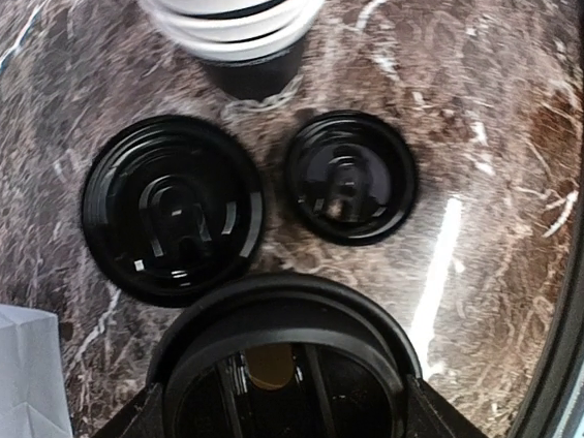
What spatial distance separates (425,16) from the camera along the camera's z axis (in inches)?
9.97

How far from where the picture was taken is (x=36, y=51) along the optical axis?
25.7 cm

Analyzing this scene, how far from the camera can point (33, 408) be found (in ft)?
0.598

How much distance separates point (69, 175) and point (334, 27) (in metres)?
0.242

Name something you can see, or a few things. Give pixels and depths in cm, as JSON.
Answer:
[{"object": "black lid", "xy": [175, 212], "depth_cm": 16.8}]

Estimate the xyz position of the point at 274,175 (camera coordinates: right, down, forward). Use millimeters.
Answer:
(-12, -30, 241)

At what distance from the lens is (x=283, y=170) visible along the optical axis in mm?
218

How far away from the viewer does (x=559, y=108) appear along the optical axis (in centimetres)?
24.4

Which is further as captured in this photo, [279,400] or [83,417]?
[83,417]

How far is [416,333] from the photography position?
0.754ft

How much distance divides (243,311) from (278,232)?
14.5 centimetres

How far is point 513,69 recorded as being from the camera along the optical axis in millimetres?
248

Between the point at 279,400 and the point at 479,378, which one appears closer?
the point at 279,400

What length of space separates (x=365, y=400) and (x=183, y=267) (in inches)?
4.15

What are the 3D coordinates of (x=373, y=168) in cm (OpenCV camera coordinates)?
(5.5, -3.4, 23.5)

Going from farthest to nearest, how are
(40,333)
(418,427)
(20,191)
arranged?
(20,191) > (40,333) > (418,427)

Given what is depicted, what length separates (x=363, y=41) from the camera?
0.251m

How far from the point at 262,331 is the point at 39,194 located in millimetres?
262
